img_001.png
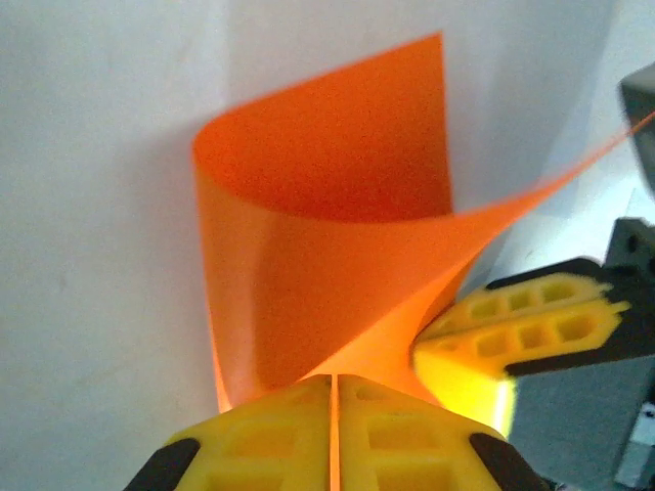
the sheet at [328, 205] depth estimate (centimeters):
9.8
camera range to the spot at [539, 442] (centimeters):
11.9
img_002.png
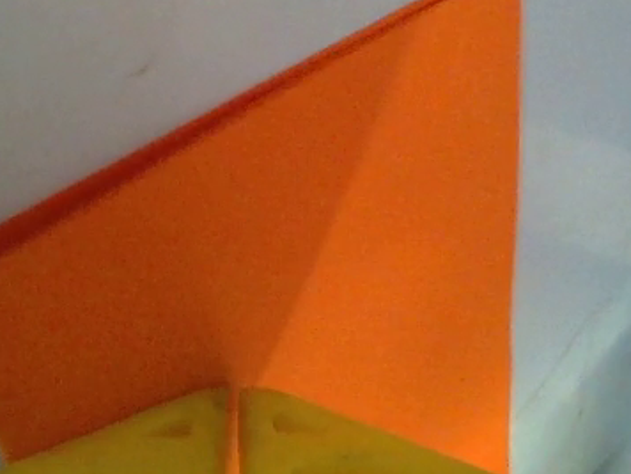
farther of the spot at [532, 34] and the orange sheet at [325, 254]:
spot at [532, 34]
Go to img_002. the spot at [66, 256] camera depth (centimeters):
6.8
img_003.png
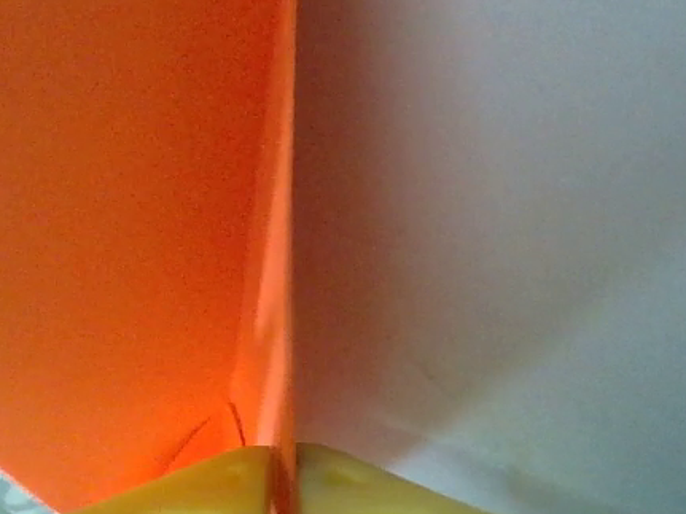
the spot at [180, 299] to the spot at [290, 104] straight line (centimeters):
3.6
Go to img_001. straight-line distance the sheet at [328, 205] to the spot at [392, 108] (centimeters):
3.1
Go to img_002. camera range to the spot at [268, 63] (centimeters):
7.9
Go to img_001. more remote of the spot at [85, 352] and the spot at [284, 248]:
spot at [284, 248]
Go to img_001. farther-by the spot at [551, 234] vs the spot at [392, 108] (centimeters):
11.5
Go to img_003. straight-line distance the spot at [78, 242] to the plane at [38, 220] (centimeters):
0.6
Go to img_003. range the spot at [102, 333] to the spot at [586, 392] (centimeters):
6.9
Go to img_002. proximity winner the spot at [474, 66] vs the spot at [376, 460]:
spot at [376, 460]
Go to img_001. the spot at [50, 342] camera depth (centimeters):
6.5
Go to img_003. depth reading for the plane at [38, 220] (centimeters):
8.0
